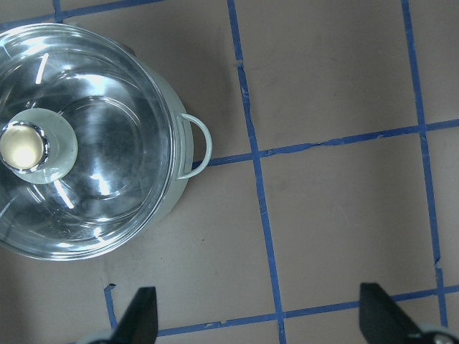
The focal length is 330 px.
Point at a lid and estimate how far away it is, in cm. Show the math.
Position in the image: (108, 143)
Opposite edges: (87, 31), (87, 256)
Size in pixels = 256 - 31 = 225 px
True size: about 23.6 cm
Distance = focal length * true size / size in pixels = 330 * 23.6 / 225 = 34.6 cm
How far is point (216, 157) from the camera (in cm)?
47.2
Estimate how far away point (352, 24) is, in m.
0.46
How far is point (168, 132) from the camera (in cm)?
34.4
